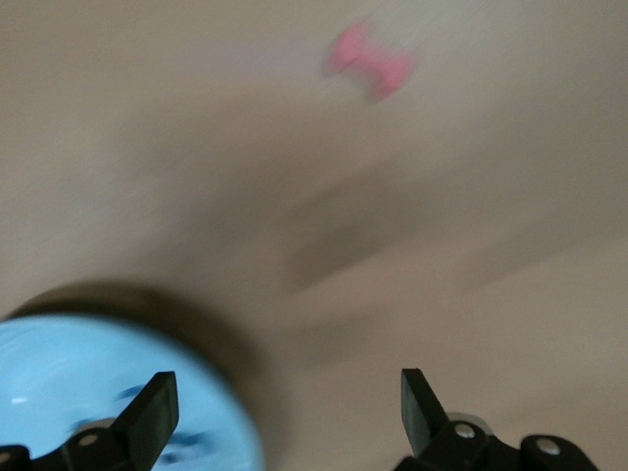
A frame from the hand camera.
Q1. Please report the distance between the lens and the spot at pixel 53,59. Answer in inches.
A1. 6.7 inches

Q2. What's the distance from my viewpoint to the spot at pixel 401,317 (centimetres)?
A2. 21.0 centimetres

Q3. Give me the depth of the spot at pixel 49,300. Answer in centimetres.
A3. 21.2 centimetres

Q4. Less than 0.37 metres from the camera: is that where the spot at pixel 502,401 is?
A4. Yes

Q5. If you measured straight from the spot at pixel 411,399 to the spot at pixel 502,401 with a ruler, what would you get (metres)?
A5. 0.131 metres

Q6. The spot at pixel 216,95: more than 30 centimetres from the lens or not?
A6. No

